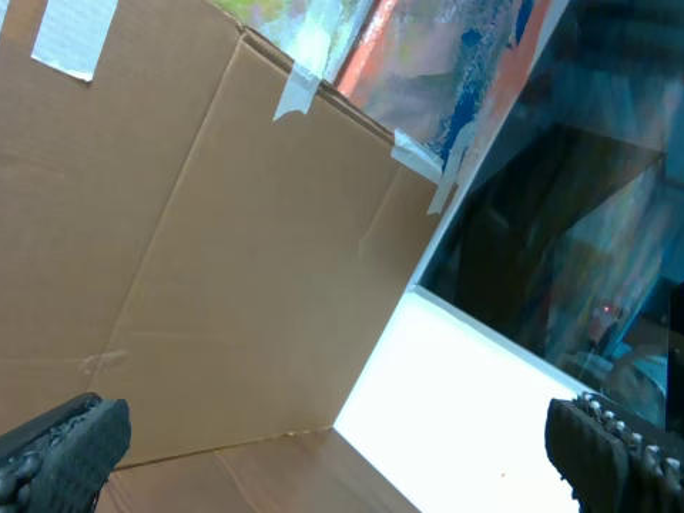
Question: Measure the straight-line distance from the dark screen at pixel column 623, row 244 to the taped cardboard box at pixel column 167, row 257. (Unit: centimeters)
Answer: 74.4 centimeters.

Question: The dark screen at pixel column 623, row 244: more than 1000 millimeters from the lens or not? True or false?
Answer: False.

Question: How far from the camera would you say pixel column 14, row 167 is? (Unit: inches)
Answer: 15.0 inches.

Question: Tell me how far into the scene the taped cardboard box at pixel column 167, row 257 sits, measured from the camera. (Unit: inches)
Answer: 20.5 inches.

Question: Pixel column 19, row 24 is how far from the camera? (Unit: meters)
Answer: 0.346 meters.

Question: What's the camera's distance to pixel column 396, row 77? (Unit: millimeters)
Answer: 670 millimeters.

